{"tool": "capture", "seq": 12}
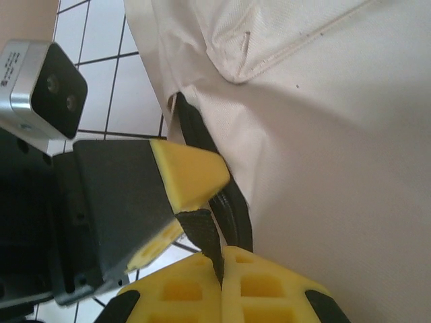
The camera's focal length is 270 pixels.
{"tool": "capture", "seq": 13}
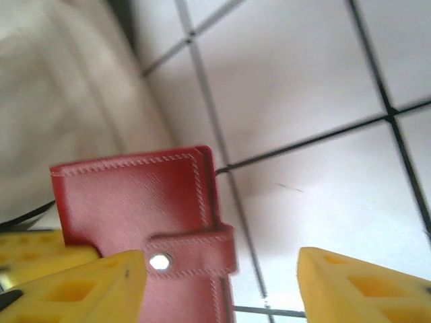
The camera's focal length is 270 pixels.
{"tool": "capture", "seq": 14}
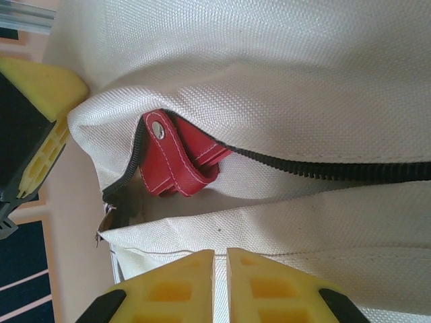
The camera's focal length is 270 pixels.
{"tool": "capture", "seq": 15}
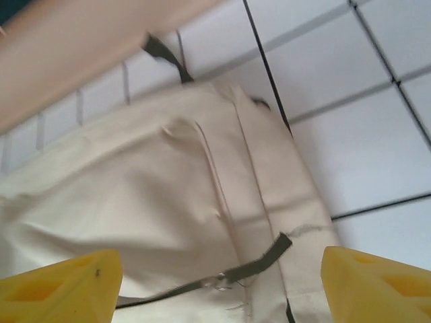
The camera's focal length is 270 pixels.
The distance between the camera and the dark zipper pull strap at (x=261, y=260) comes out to 17.3 cm.
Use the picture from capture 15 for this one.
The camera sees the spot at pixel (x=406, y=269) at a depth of 7.1 cm.
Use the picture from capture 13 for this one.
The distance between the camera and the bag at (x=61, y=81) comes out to 21.6 cm.
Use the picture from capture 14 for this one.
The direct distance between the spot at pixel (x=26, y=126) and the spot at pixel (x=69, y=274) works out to 57.3 cm.
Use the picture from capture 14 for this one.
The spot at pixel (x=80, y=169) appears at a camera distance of 59.9 cm.
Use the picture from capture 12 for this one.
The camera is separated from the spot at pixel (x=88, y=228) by 11.1 cm.
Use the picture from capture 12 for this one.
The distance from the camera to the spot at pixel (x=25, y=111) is 12.7 cm.
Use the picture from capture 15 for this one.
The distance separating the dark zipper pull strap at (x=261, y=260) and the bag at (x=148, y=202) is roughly 10.3 cm.
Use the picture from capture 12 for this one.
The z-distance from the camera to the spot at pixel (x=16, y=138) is 10.4 cm.
